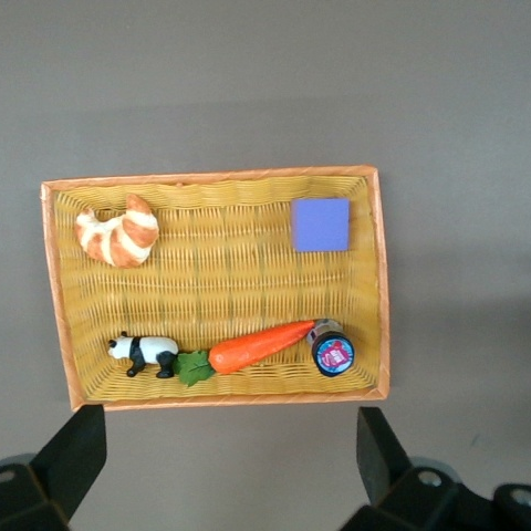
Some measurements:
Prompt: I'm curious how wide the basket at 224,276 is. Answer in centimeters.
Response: ~27.7 centimeters

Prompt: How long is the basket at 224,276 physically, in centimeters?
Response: ~39.6 centimeters

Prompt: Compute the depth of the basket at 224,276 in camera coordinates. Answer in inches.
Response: ~22.3 inches

